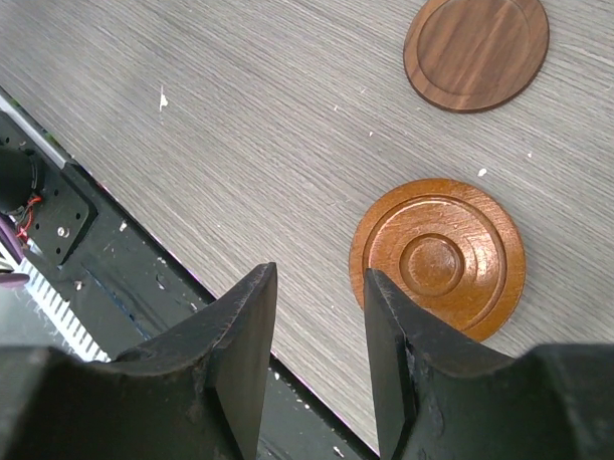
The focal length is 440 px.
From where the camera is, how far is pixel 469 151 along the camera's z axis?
27.6 cm

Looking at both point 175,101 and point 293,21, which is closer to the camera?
point 293,21

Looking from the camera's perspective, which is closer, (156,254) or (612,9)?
(612,9)

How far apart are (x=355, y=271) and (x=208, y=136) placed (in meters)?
0.173

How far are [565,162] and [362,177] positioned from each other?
5.02 inches

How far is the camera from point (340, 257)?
1.013 ft

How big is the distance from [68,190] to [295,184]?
23.5cm

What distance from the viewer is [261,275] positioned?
5.14 inches

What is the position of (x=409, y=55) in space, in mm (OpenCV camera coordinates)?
(70, -119, 292)

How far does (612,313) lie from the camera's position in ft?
0.776

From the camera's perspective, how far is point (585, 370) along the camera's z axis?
3.2 cm

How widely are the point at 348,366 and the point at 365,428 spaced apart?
42mm

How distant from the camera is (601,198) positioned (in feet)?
0.798

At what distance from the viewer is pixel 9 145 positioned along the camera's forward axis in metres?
0.458

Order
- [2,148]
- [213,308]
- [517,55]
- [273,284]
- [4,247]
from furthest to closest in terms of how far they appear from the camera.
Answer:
1. [4,247]
2. [2,148]
3. [517,55]
4. [273,284]
5. [213,308]

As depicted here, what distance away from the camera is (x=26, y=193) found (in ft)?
1.386

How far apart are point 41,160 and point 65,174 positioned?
29 millimetres

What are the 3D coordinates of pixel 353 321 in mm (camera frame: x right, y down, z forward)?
(32, 64, 301)

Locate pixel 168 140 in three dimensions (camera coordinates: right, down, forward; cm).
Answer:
(-12.1, -7.9, 38.4)

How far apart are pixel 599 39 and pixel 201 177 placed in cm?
29.6

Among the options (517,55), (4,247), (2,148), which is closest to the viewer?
(517,55)

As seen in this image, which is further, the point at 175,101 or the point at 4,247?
the point at 4,247

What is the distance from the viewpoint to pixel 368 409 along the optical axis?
0.292 meters
